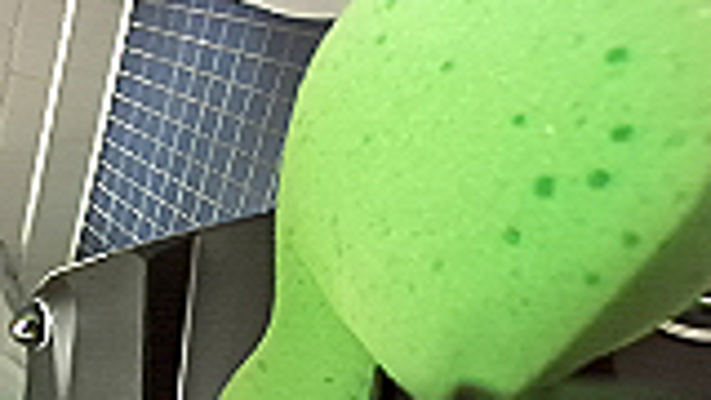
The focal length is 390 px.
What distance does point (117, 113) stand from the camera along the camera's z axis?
2.685ft

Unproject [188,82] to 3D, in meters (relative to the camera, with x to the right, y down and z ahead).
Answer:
(-0.307, -0.217, 0.706)

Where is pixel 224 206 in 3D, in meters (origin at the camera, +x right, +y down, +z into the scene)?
(-0.223, 0.011, 0.653)

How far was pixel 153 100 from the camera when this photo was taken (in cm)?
75.7

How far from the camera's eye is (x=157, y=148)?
748 mm

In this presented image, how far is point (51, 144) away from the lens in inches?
31.28

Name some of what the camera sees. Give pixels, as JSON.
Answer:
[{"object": "sponge", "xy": [495, 184]}]

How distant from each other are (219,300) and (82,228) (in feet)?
2.511

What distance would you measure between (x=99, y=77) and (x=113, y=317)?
2.222ft

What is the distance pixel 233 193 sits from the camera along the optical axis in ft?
2.114

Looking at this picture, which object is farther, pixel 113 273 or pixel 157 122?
pixel 157 122

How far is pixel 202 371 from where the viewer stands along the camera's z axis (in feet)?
1.085

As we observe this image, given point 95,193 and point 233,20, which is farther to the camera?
point 95,193

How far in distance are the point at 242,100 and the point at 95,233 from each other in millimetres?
516

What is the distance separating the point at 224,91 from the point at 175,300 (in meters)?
0.419

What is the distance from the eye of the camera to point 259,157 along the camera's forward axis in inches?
24.25

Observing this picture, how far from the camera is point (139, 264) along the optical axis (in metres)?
0.342

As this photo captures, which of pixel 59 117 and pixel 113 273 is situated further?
pixel 59 117
